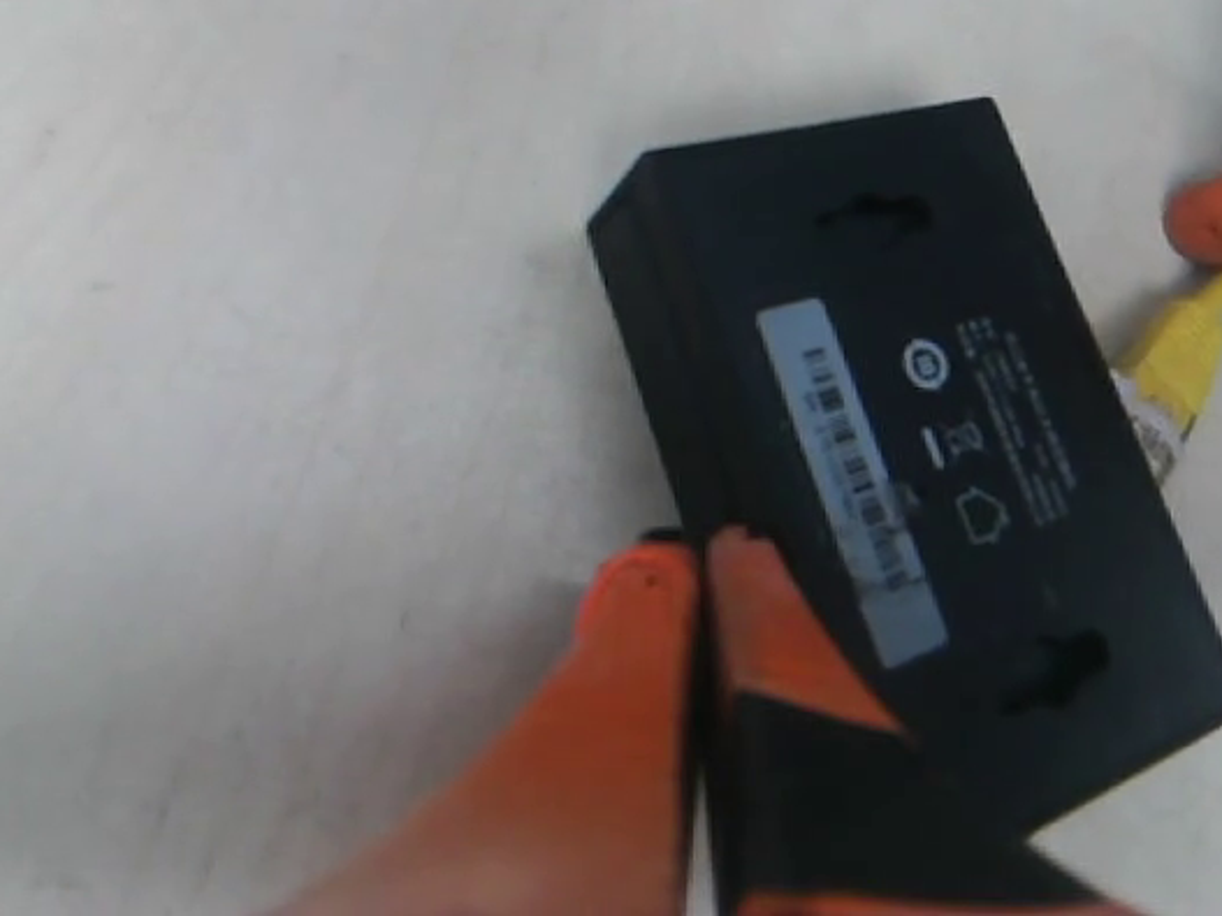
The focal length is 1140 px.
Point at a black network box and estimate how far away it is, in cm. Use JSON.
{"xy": [877, 388], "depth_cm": 12.0}
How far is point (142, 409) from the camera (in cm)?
11.6
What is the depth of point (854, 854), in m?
0.07
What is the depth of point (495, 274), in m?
0.13
